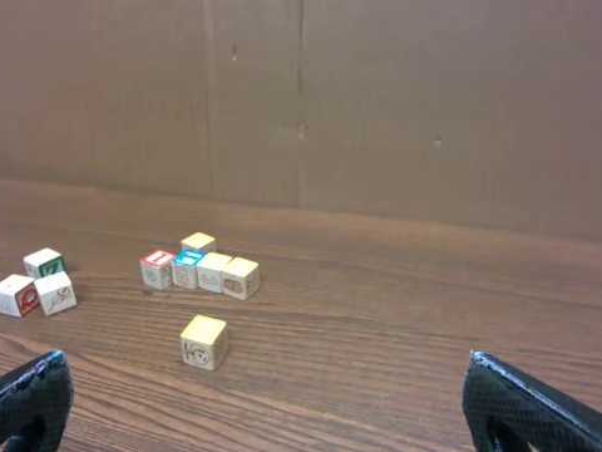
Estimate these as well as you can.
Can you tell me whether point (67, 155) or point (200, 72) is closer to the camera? Point (200, 72)
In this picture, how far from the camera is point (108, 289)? 17.3 inches
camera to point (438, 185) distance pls 23.0 inches
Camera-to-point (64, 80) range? 26.1 inches
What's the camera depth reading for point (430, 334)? 15.3 inches
